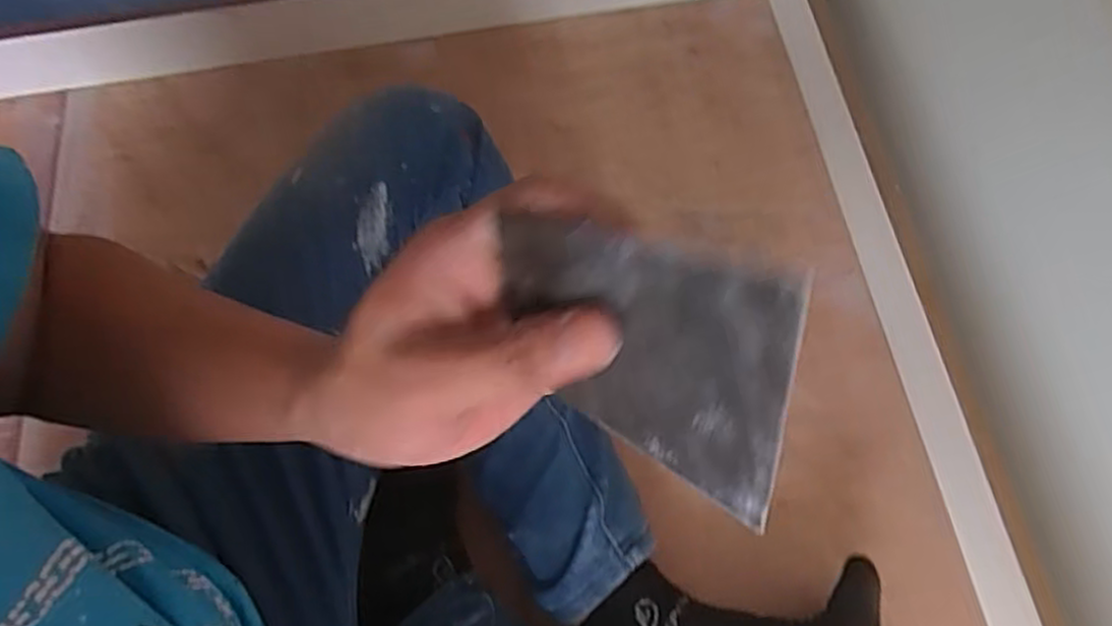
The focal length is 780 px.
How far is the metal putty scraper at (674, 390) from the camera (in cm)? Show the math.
Edges: (503, 294), (796, 370)
Actual span ≈ 9.1 cm
Span in pixels = √((796 − 503)² + (370 − 294)²) = 303 px
Distance = focal length × actual span / span in pixels = 780 × 9.1 / 303 = 23.4 cm
